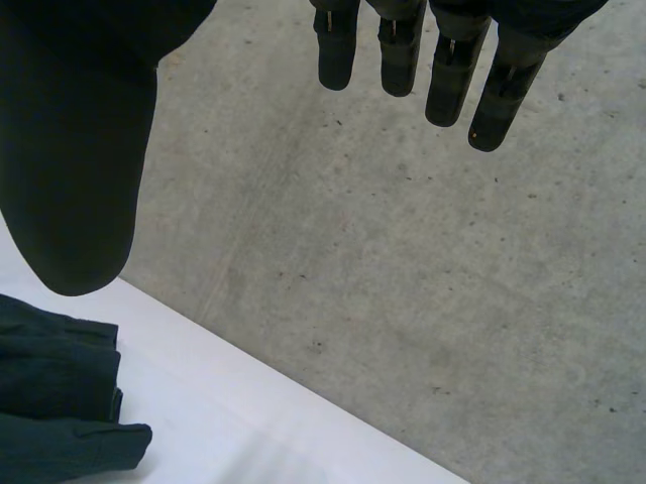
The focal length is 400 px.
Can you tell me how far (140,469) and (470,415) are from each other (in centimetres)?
48.5

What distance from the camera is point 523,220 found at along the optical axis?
1.979ft

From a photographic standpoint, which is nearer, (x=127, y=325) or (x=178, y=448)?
(x=178, y=448)

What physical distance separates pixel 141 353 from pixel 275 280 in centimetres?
23.6

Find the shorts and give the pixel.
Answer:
(56, 404)

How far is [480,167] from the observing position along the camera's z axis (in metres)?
0.614

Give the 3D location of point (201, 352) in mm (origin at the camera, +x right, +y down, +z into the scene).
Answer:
(-187, 180, 629)

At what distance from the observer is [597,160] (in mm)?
578

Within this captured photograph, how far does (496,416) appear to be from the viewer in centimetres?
62.0

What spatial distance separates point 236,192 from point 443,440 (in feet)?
1.764

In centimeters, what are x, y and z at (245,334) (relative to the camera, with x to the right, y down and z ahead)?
(-13.0, 16.9, 70.2)

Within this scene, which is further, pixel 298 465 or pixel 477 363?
pixel 477 363

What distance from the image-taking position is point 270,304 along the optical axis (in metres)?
0.691

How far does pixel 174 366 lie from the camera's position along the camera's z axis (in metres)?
0.558

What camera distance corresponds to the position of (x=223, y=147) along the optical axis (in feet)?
2.298

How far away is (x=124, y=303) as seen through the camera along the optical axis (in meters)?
0.664

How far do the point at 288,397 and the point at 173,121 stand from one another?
519 millimetres

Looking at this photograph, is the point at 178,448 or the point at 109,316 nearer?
the point at 178,448
